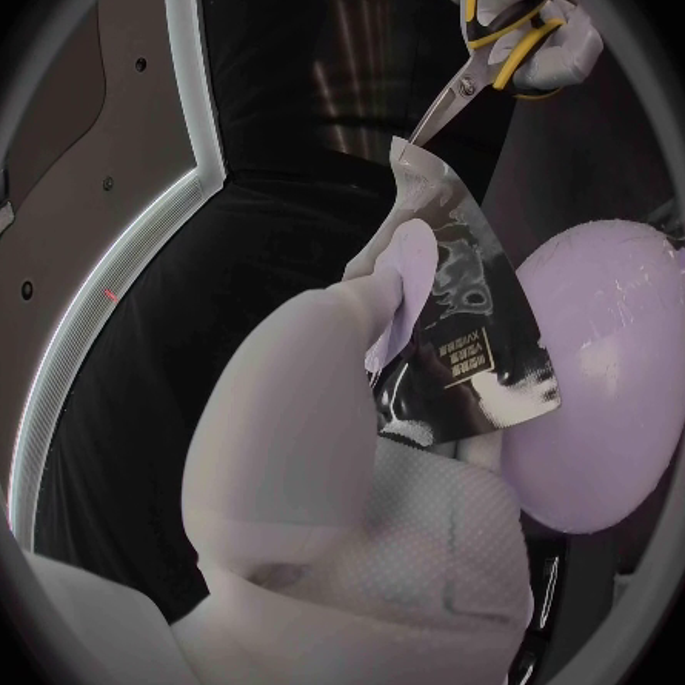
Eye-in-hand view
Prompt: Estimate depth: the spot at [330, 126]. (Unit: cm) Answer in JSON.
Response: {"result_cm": 87.9}

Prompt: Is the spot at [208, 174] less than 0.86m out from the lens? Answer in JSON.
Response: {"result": false}

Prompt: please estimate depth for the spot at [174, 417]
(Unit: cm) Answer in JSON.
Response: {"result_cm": 59.4}

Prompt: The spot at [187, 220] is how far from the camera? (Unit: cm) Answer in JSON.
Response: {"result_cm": 111.0}

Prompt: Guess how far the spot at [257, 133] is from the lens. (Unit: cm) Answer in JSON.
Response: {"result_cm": 99.4}

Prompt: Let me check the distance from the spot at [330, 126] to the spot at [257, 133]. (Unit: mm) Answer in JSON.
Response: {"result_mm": 506}

